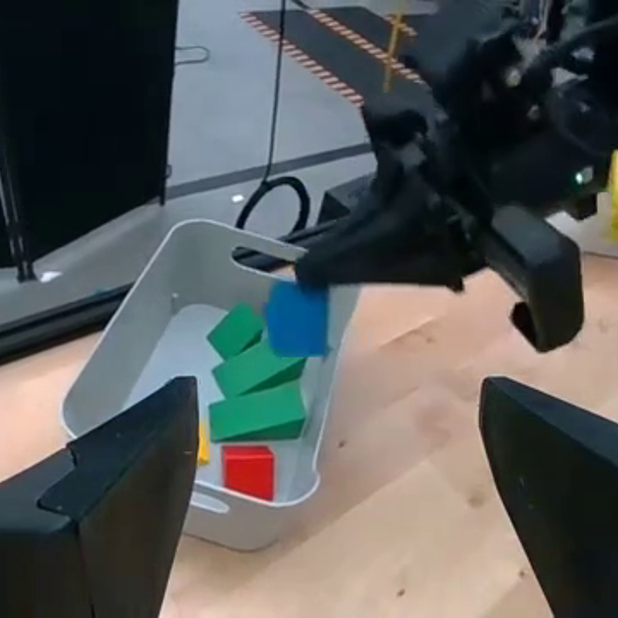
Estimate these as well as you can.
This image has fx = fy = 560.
How wide is the blue block located at (294, 311) where the fingers would close on it? Use centimeters. -> 3.3
Give an estimate of the distance between the red cube located at (249, 460) and the blue block located at (294, 311). Use centimeters. -> 11.5
So which is further, the red cube located at (249, 460) or the blue block located at (294, 311)? -> red cube
